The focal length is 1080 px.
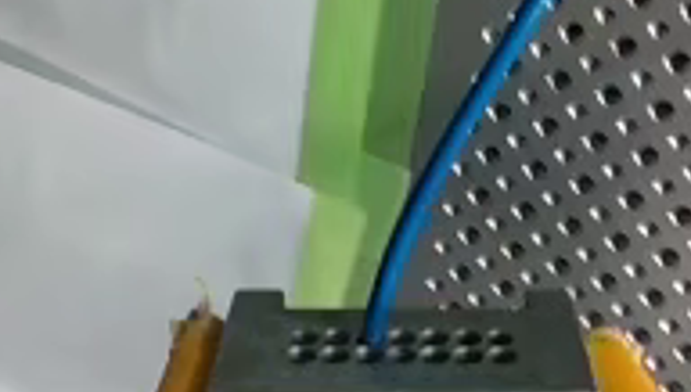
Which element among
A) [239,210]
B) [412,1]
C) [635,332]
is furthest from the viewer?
[239,210]

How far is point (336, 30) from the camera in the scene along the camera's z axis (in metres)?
0.45

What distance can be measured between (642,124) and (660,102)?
1.0 cm

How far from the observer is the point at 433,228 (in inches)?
18.34

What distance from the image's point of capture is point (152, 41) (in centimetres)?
48.7

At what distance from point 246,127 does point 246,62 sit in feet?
0.10

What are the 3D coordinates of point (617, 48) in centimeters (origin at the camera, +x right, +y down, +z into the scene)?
(10.1, -5.5, 40.1)

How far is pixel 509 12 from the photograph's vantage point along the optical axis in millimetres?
411

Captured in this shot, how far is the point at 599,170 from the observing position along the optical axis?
16.62 inches

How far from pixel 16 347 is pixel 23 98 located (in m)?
0.18

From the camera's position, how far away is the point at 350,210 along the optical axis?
48.0 cm

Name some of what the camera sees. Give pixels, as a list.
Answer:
- connector (404, 368)

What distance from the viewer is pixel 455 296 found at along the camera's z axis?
477mm

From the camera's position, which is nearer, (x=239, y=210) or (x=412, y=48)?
(x=412, y=48)

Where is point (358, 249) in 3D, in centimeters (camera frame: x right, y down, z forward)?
(0.6, 2.4, 48.8)

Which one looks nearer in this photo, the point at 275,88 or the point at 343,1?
the point at 343,1

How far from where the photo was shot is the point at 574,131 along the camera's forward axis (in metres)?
0.42

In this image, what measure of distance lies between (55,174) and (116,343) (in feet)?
0.34
